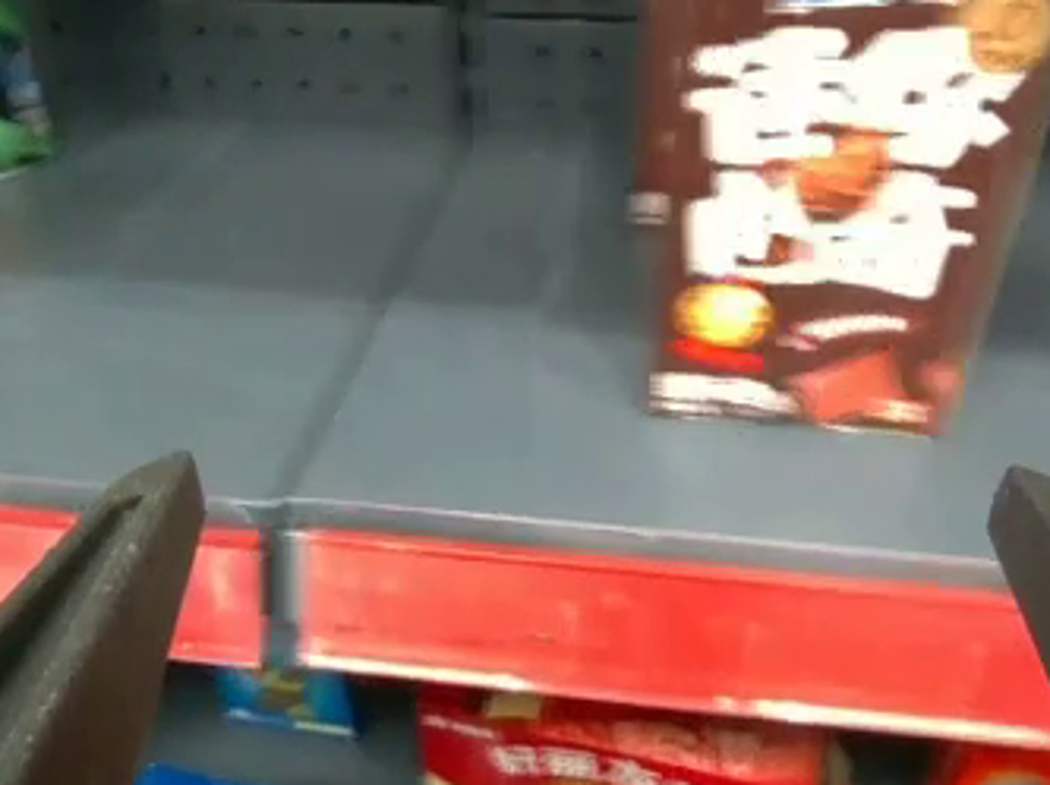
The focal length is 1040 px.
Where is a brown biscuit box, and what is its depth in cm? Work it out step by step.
Location: (875, 64)
Endpoints: (668, 168), (1023, 197)
Apparent size = sqrt((1023 - 668)**2 + (197 - 168)**2) = 356 px
Real size ~ 9.2 cm
Depth = focal length * real size / apparent size = 1040 * 9.2 / 356 = 26.9 cm
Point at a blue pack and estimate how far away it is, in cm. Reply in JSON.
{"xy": [294, 698], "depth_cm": 71.2}
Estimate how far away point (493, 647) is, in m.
0.290
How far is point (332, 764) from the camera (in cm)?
71.0
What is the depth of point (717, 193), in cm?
27.4
